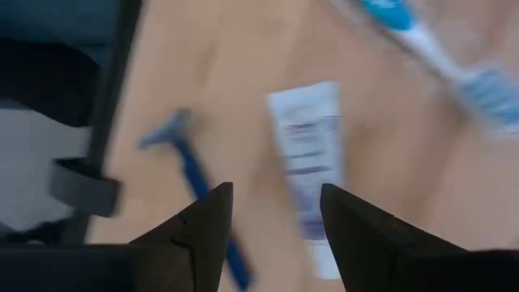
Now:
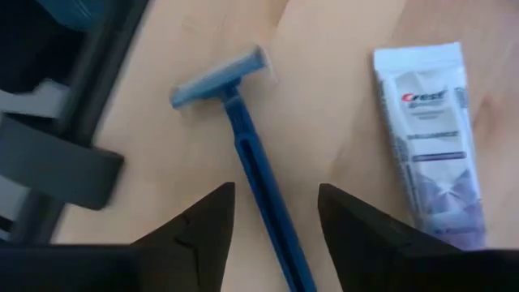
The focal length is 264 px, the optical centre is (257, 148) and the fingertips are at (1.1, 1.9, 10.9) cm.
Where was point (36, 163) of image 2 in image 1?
[73, 191]
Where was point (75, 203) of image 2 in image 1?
[96, 214]
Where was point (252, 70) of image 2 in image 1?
[181, 125]
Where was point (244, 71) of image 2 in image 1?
[176, 126]
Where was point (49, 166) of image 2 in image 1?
[80, 192]
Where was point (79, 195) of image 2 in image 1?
[99, 209]
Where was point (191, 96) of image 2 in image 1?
[152, 141]
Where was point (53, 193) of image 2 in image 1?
[85, 208]
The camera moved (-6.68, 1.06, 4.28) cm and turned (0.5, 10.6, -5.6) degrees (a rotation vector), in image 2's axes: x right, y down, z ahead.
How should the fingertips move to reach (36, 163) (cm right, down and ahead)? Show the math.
Match in image 1: (73, 191)
Lens distortion: small
Corrected for the turn = (73, 191) rotated by (-0.5, -10.6, 5.6) degrees = (-16, 177)
Shift in x = -16 - 36 = -52 px
Pixels from centre = -16 - 257 = -273 px
Depth = (focal length · move right - pixels from centre · move ahead) / shift = (264 · (-6.68) - (-273) · 4.28) / (-52) = (-1763.52 - (-1168.44)) / (-52) = -595.08 / (-52) = 11.4 cm
Right of the camera ≈ -9.7 cm
Down from the camera ≈ 0.7 cm
Offset = (right, down, depth) - fingertips = (-9.7, 0.7, 11.4) - (1.1, 1.9, 10.9) = (-10.8, -1.2, 0.5) cm
Between the fingers? no
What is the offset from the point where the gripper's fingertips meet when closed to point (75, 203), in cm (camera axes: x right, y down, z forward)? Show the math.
Match in image 1: (96, 214)
Lens distortion: small
Corrected for the turn = (96, 214) rotated by (-0.5, -10.6, 5.6) degrees = (12, 206)
Shift in x = 12 - 75 = -63 px
Pixels from centre = 12 - 257 = -245 px
Depth = (focal length · move right - pixels from centre · move ahead) / shift = (264 · (-6.68) - (-245) · 4.28) / (-63) = (-1763.52 - (-1048.6)) / (-63) = -714.92 / (-63) = 11.3 cm
Right of the camera = (x - centre x) · depth / focal length = (75 - 257) · 11.3 / 264 = -7.8 cm
Down from the camera = (y - centre y) · depth / focal length = (203 - 148) · 11.3 / 264 = 2.4 cm
Offset = (right, down, depth) - fingertips = (-7.8, 2.4, 11.3) - (1.1, 1.9, 10.9) = (-8.9, 0.5, 0.4) cm
Between the fingers? no
